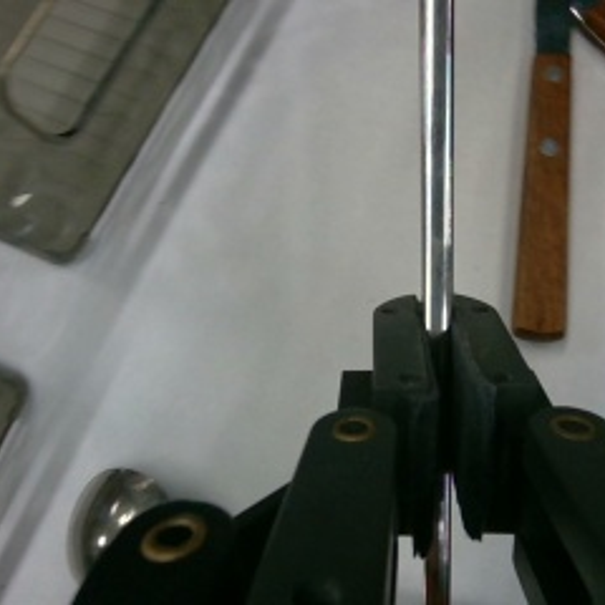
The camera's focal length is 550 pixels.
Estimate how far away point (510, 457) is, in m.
0.075
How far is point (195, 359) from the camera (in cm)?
18.3
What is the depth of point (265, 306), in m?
0.185
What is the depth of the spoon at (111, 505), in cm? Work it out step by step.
True span ≈ 3.2 cm
Endpoints: (68, 548), (144, 474)
Span in the image = √((144 - 68)² + (548 - 474)²) = 106 px
Depth = focal length × true span / span in the image = 550 × 3.2 / 106 = 16.6 cm
